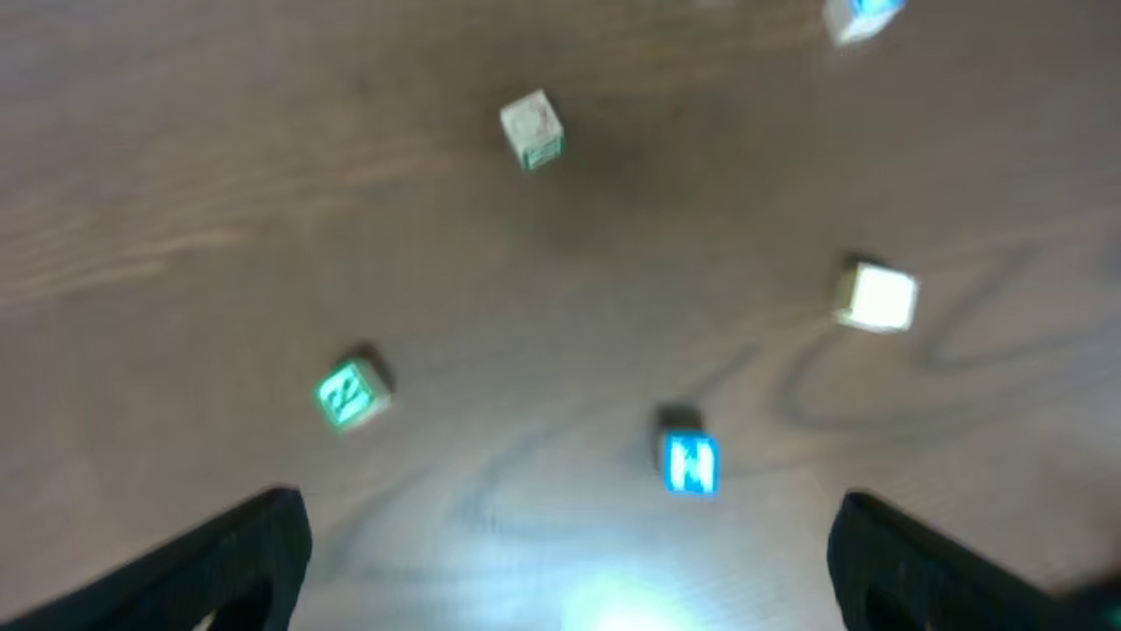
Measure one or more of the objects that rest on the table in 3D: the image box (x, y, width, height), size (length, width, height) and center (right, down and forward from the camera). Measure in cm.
green letter cube: [317, 359, 74, 72]; [3.4, 3.4, 3.1]; [-12.4, 4.9, 35.0] cm
white cube: [834, 261, 84, 72]; [5.8, 3.7, 3.1]; [20.1, -0.9, 34.8] cm
white cube: [501, 89, 63, 81]; [3.5, 3.3, 3.1]; [-1.8, -11.5, 36.3] cm

